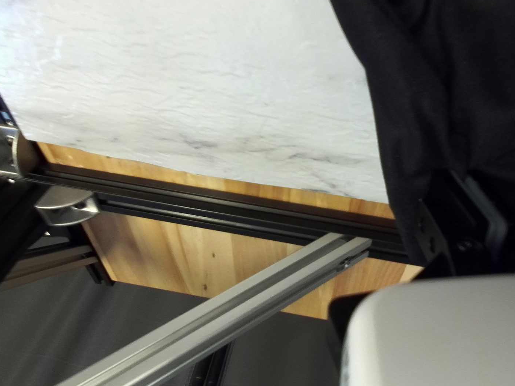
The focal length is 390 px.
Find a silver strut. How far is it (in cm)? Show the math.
Position in the image: (230, 319)
Edges: (207, 300), (230, 340)
Apparent span = sqrt((230 - 207)^2 + (340 - 300)^2) = 46 px
Real span ≈ 2.5 cm
Distance = focal length * real span / apparent span = 390 * 2.5 / 46 = 21.2 cm
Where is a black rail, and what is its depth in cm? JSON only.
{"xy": [203, 207], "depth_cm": 26.0}
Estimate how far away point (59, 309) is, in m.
0.714
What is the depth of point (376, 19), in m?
0.153
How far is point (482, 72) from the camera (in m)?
0.154
